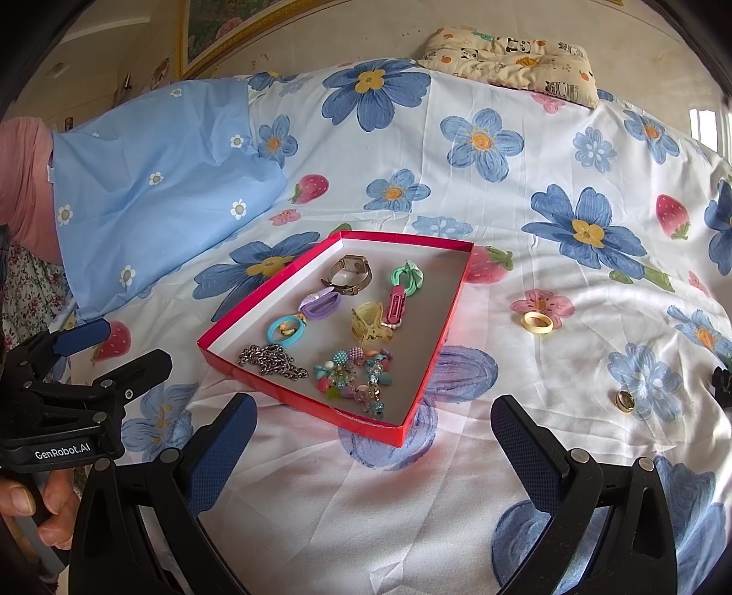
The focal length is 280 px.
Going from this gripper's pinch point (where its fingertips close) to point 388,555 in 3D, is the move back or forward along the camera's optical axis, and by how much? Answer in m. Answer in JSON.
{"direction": "back", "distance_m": 0.022}

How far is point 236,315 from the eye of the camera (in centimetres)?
28.3

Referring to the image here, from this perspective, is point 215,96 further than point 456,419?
Yes

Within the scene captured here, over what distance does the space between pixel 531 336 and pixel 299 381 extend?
0.23 m

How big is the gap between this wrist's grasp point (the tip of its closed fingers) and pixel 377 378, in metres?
0.09

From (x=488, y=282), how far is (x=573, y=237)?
26.7cm

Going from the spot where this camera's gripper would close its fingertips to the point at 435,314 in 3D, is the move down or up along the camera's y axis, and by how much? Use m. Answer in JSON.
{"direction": "up", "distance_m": 0.036}

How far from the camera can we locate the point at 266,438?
0.18 metres

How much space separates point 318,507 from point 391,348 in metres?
0.15

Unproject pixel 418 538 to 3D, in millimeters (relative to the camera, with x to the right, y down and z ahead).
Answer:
(25, 121, 115)

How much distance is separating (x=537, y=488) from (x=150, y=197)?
2.780 feet

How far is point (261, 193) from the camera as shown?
2.132 ft

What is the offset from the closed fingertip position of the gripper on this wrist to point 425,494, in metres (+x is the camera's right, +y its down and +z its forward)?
(0.031, 0.071, 0.012)

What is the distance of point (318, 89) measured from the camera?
55.8cm

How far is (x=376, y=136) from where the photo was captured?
56.1cm

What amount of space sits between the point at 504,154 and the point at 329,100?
445 mm

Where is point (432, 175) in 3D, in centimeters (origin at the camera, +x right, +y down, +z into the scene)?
(13.4, -30.3, 55.8)

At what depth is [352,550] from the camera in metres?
0.11

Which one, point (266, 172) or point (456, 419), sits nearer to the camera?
point (456, 419)

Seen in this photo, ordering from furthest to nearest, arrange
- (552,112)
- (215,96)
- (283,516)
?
(215,96), (552,112), (283,516)

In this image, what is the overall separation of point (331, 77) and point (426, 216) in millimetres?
476

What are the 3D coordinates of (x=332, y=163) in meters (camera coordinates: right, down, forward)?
(-0.099, -0.382, 0.638)

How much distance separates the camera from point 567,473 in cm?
5.3

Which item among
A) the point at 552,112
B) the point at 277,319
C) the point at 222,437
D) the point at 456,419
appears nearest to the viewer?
the point at 222,437

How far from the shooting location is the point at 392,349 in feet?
0.80

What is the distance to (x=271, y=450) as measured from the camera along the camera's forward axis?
0.17 m

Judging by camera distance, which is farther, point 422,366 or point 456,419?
point 422,366
